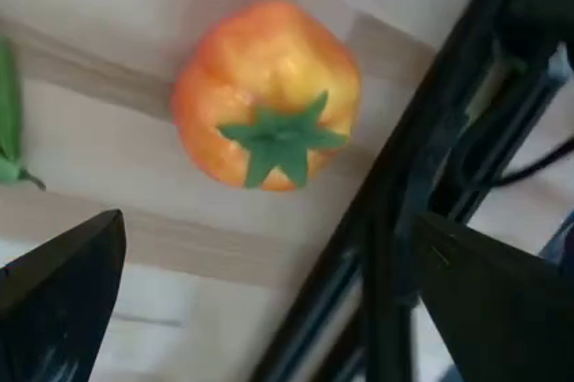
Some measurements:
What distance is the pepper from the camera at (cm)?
It's about 16.7cm away.
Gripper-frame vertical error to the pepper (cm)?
1.9cm up relative to the gripper axis.
